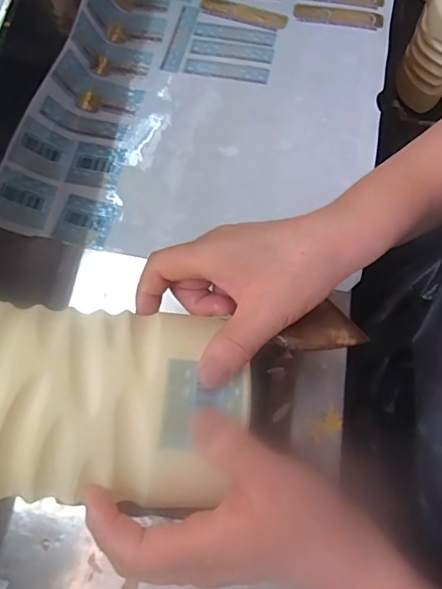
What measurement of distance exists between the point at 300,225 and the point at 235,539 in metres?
0.172

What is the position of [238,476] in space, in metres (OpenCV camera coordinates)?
(0.011, 0.095, 0.269)

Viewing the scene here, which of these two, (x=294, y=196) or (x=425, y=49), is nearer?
(x=294, y=196)

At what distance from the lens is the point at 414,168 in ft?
0.971

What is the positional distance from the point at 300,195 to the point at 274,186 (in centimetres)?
2.5

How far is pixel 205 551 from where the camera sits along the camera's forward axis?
257 mm

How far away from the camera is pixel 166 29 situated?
479mm

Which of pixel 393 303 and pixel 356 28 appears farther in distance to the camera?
pixel 356 28

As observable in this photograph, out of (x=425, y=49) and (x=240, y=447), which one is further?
(x=425, y=49)

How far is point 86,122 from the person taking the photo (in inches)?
18.14

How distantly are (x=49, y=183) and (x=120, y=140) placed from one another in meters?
0.074

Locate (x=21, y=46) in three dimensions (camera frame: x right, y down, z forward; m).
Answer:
(-0.180, -0.227, 0.444)

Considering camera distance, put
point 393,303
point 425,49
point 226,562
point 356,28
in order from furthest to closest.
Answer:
point 425,49, point 356,28, point 393,303, point 226,562

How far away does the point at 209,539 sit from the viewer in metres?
0.258

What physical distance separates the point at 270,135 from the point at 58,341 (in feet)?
0.884

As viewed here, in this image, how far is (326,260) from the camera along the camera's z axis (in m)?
0.273

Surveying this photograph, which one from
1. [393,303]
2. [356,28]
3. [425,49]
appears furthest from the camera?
[425,49]

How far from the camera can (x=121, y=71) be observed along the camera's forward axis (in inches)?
18.61

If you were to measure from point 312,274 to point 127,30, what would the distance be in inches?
14.14

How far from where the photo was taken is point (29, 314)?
0.289 meters

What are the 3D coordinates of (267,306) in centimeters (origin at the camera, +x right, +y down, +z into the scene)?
(2.7, 0.6, 27.6)

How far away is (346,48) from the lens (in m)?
0.459

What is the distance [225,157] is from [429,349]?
0.838 ft
